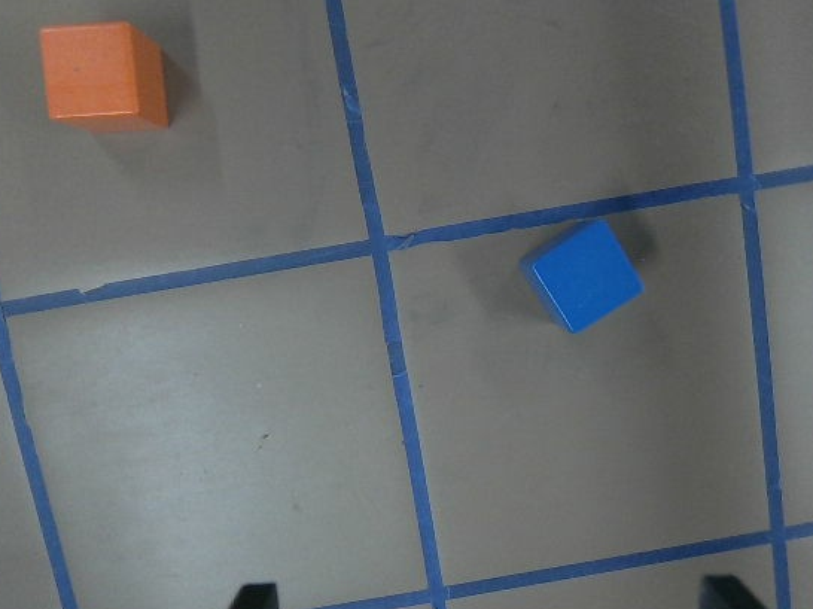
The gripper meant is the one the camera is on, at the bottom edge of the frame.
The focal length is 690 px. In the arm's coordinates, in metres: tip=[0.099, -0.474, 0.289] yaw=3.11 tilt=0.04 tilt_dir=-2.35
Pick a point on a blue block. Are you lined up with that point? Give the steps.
Blue block: pixel (581, 274)
Spot straight below the gripper: (439, 398)
Gap right in the picture ≈ 0.081 m
Gap up in the picture ≈ 0.079 m
Picture right, in the arm's axes = (cos(yaw), sin(yaw)) = (cos(3.11), sin(3.11)) = (-1.000, 0.032)
Picture up, in the arm's axes = (-sin(yaw), cos(yaw)) = (-0.032, -1.000)
Move = gap right × picture right + gap up × picture up = 0.081 × (-1.000, 0.032) + 0.079 × (-0.032, -1.000) = (-0.084, -0.076) m
New position = tip + move = (0.099, -0.474) + (-0.084, -0.076) = (0.015, -0.550) m
Length of the move = √((-0.084)² + (-0.076)²) = 0.113 m
Lined up (within 0.02 m)? 0.113 ≥ 0.02, so no
